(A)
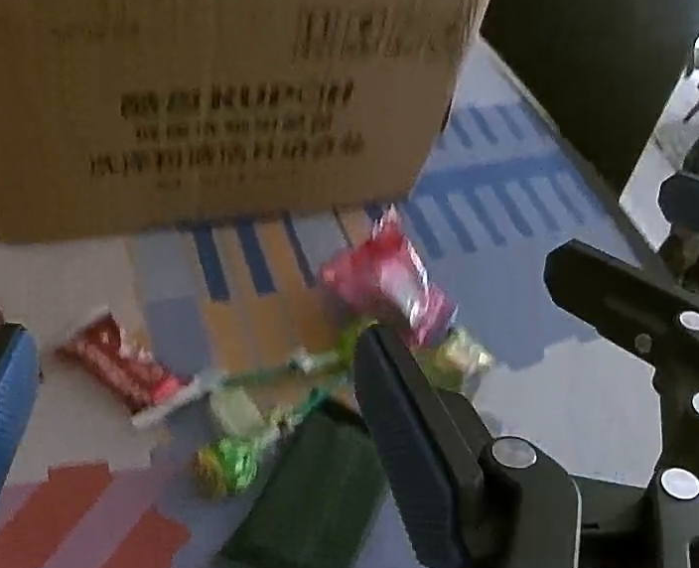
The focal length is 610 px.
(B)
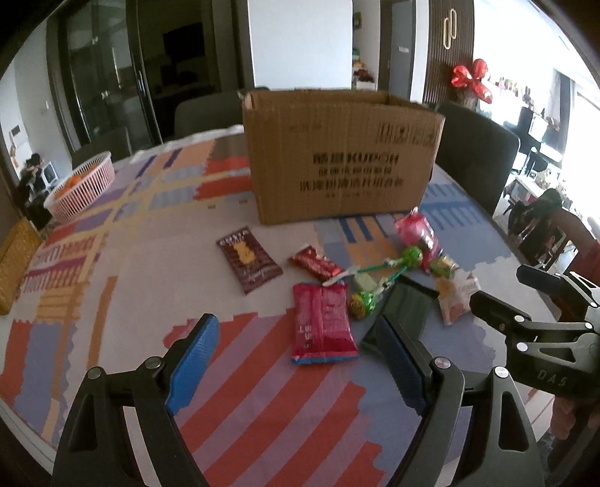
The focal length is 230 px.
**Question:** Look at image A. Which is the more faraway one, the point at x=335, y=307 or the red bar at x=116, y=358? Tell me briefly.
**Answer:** the point at x=335, y=307

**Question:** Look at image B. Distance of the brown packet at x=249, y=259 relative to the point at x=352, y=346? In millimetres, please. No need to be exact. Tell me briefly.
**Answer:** Around 141 mm.

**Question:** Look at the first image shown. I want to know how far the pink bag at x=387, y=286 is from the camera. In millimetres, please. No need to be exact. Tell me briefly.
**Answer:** Looks like 282 mm.

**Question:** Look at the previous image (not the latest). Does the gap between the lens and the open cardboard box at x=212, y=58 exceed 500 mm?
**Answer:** no

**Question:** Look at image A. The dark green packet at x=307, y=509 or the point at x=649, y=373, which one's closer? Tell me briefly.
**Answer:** Should be the dark green packet at x=307, y=509.

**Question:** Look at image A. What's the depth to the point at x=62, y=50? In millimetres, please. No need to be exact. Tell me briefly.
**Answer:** Approximately 195 mm.

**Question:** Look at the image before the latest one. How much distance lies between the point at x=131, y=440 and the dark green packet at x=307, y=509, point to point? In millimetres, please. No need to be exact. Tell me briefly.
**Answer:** Somewhere around 80 mm.

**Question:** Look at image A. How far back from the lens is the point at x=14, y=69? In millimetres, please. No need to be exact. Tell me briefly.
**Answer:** Maybe 194 mm.

